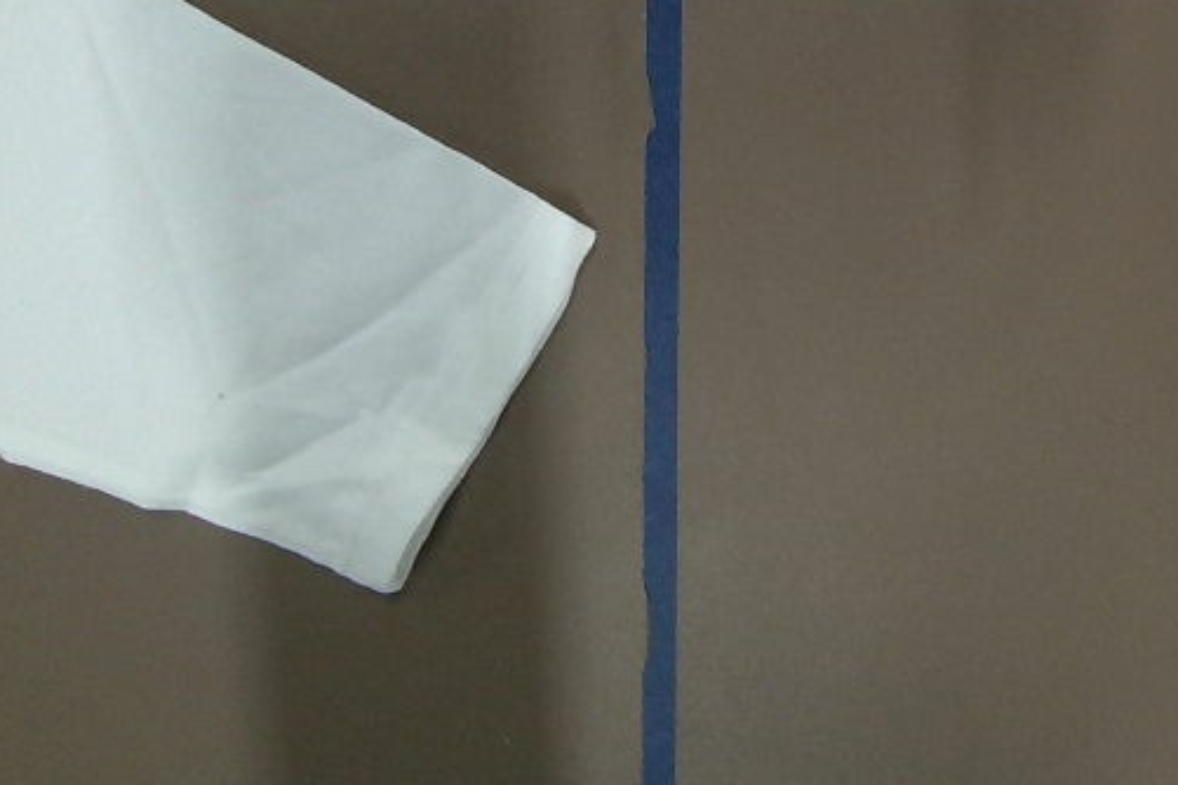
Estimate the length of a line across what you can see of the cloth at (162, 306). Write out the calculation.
Real size ≈ 13.8 cm
Edges: (68, 477), (295, 65)
Size in pixels = √((295 - 68)² + (477 - 65)²) = 470 px
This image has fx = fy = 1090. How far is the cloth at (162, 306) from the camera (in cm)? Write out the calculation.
Distance from the camera = focal length × real size / size in pixels = 1090 × 13.8 / 470 = 32.0 cm
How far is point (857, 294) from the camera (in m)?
0.31
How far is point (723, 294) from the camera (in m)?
0.31
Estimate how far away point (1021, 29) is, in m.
0.30
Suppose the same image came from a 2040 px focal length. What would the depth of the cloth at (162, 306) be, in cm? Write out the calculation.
Distance from the camera = focal length × real size / size in pixels = 2040 × 13.8 / 470 = 59.9 cm
